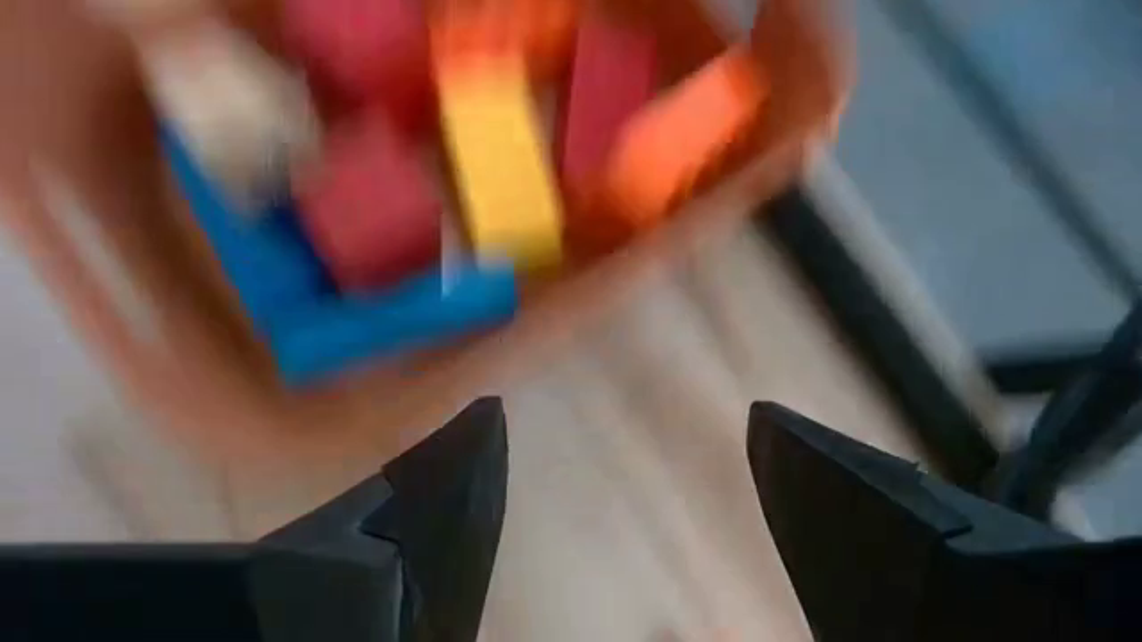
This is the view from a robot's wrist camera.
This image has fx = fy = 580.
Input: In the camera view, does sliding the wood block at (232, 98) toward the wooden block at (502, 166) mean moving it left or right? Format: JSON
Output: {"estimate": "right"}
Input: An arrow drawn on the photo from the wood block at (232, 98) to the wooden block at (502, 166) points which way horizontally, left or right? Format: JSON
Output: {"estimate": "right"}
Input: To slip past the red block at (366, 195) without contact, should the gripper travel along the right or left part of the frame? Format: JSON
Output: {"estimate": "right"}
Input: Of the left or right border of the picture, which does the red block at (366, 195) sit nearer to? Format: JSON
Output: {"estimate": "left"}
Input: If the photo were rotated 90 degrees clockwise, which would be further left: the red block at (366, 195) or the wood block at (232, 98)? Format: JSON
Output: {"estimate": "the red block"}
